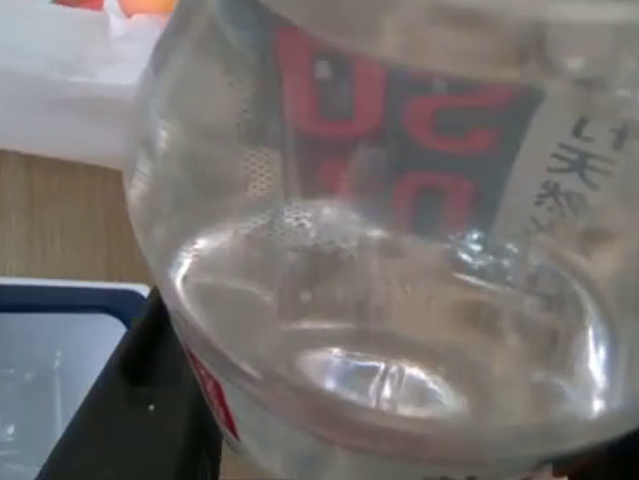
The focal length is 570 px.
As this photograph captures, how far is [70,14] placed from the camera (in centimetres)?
27.6

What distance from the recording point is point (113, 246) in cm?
31.0

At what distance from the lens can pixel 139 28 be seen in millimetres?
289

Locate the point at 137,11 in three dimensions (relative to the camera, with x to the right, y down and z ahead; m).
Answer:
(-0.092, -0.116, 0.284)

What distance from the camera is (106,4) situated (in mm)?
281

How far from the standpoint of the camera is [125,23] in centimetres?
28.9

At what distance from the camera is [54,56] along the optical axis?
0.914ft

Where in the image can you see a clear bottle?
(464, 189)

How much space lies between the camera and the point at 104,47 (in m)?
0.292

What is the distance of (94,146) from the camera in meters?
0.316
